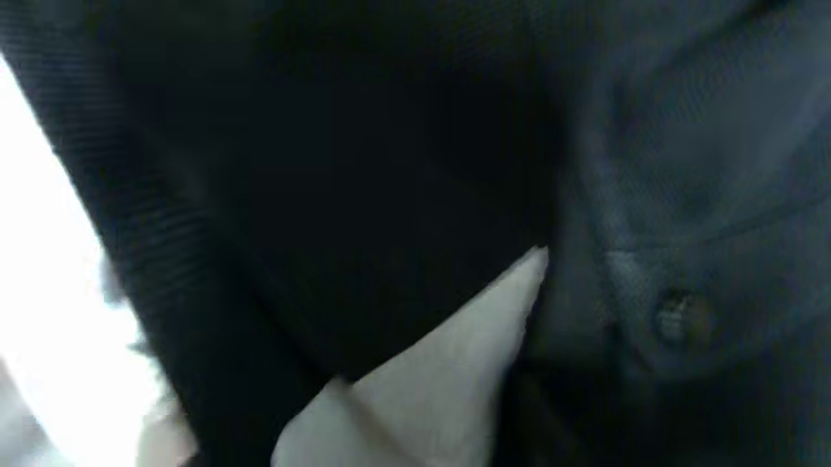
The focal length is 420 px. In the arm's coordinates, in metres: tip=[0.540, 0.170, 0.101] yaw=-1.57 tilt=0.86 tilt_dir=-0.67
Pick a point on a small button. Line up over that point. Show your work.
Small button: pixel (677, 315)
Where the gripper would land: (414, 383)
Offset right in the image ≈ 0.064 m
Offset up in the image ≈ 0.015 m
Image right, in the arm's axes = (cos(yaw), sin(yaw)) = (cos(-1.57), sin(-1.57)) = (0.001, -1.000)
Image up, in the arm's axes = (-sin(yaw), cos(yaw)) = (1.000, 0.001)
Move = offset right · image right + offset up · image up = 0.064 · (0.001, -1.000) + 0.015 · (1.000, 0.001) = (0.015, -0.064) m
Goal = tip + move = (0.540, 0.170) + (0.015, -0.064) = (0.555, 0.106) m
Length of the move = √(0.015² + (-0.064)²) = 0.066 m
Already lined up (within 0.02 m)? 0.066 ≥ 0.02, so no
